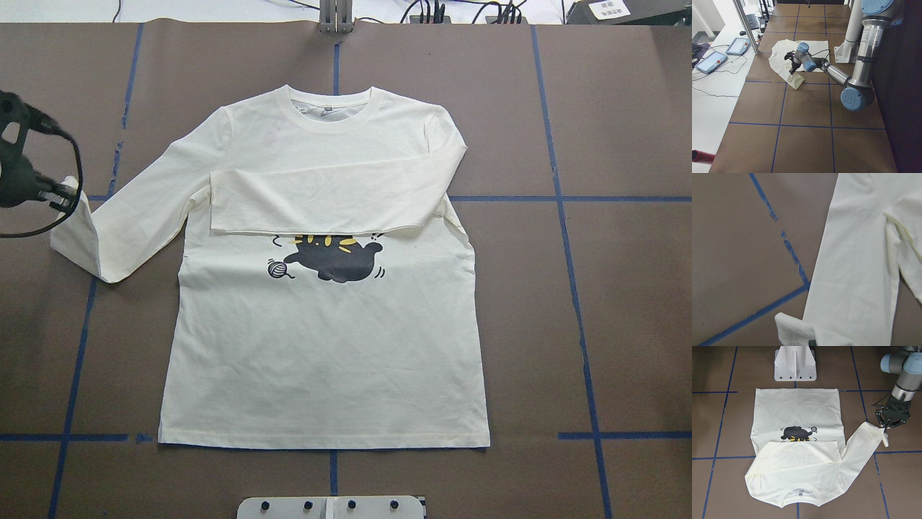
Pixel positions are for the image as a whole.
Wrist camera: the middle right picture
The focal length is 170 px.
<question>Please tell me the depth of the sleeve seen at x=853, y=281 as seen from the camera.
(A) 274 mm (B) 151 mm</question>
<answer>(A)</answer>
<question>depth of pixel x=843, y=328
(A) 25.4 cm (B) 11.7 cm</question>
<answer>(A)</answer>
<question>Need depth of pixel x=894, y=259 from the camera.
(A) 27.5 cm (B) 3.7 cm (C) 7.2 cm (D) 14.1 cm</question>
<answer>(A)</answer>
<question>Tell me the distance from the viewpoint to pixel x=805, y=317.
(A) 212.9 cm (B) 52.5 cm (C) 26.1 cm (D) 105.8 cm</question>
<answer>(C)</answer>
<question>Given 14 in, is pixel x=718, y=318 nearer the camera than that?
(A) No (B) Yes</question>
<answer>(B)</answer>
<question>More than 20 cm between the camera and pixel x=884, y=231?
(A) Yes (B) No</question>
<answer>(A)</answer>
